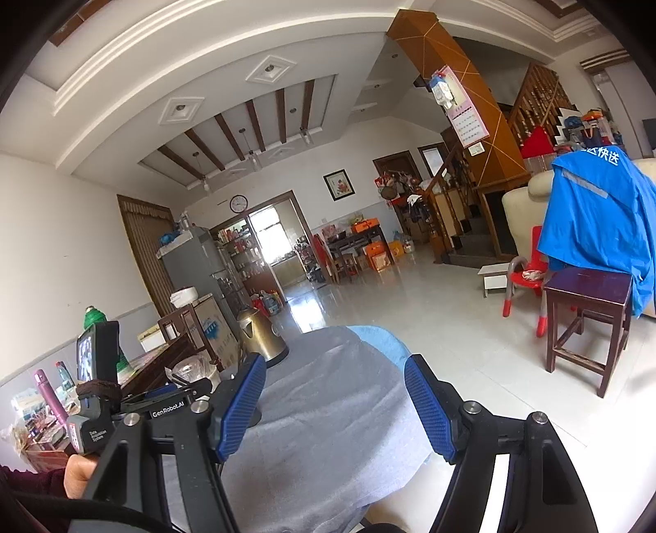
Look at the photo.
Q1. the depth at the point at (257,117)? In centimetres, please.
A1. I'd say 270.4 centimetres.

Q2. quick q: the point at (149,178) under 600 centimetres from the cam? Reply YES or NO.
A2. YES

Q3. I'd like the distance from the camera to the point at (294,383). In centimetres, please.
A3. The camera is 68.5 centimetres from the point at (294,383).

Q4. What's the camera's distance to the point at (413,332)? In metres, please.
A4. That's 1.898 metres.

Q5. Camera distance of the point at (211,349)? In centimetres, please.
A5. Its depth is about 179.6 centimetres.

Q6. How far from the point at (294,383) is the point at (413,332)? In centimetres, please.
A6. Around 142.9 centimetres, point to point.

